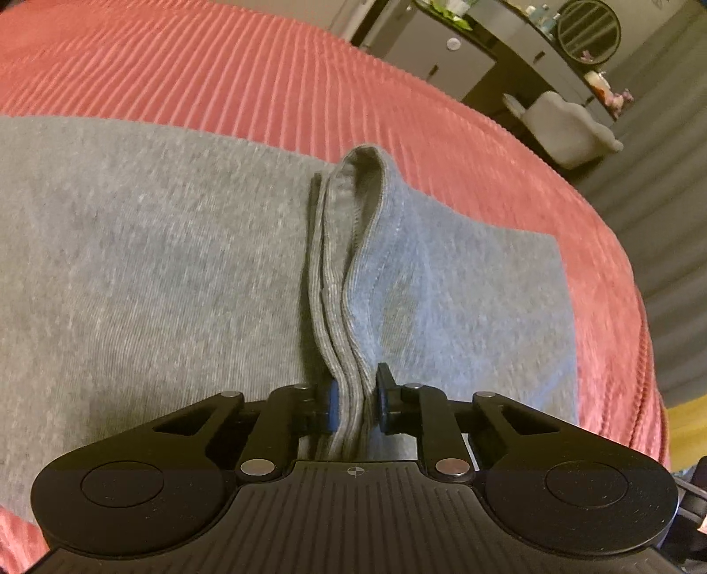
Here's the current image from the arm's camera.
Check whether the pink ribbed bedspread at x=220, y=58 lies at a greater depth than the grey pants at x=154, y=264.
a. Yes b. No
a.
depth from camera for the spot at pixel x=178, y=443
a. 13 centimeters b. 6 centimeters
b.
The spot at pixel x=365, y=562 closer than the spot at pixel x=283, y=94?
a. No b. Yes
b.
